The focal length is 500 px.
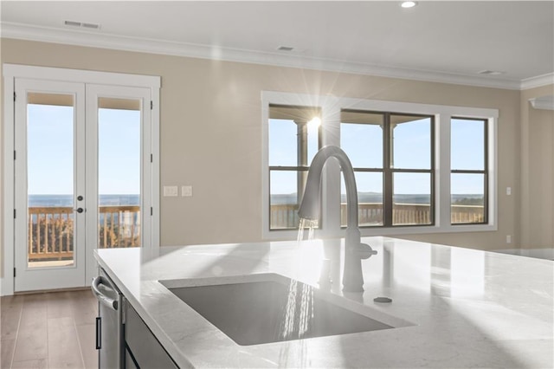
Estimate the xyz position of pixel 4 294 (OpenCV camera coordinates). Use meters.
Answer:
(-2.70, 1.08, 4.93)

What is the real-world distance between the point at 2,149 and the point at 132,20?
6.01ft

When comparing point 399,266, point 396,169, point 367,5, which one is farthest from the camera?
point 396,169

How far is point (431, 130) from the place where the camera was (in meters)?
7.18

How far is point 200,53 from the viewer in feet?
18.8

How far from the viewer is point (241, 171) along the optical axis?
19.5 feet

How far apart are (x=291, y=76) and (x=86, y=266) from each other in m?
3.26

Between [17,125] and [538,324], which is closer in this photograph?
[538,324]

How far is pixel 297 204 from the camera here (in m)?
6.32

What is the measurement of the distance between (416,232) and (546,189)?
8.27ft

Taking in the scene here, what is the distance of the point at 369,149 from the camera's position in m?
6.79

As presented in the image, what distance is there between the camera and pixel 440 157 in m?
7.10

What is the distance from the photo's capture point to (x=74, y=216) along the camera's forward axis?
5195mm

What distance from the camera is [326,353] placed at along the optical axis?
2.49 ft

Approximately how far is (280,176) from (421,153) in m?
2.23

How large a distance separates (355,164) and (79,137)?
11.5 ft

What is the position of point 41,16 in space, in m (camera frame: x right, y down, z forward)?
(-2.22, -1.58, 4.69)

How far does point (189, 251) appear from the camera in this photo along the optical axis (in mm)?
1984

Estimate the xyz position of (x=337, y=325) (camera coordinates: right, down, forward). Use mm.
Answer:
(140, 328, 1163)

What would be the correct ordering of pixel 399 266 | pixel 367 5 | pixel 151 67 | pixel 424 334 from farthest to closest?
pixel 151 67 > pixel 367 5 > pixel 399 266 > pixel 424 334

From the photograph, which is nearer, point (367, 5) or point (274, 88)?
point (367, 5)

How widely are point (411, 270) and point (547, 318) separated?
56 centimetres
